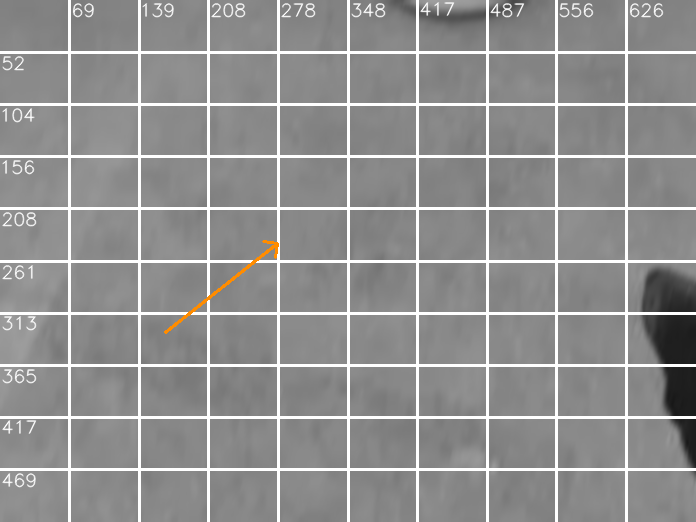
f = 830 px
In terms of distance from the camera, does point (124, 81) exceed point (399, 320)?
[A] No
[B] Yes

B

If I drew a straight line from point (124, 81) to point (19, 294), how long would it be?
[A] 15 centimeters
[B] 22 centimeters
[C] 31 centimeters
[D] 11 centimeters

B

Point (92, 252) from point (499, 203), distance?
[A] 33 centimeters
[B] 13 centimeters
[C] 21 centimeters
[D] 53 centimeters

A

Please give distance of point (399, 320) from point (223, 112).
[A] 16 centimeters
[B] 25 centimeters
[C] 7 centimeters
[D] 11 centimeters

B

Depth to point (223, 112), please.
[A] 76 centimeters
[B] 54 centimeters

A

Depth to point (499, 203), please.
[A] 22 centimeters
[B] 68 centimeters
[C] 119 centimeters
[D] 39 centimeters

B

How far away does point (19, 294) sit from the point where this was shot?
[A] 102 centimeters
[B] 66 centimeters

B

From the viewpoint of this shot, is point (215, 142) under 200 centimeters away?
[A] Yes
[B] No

A

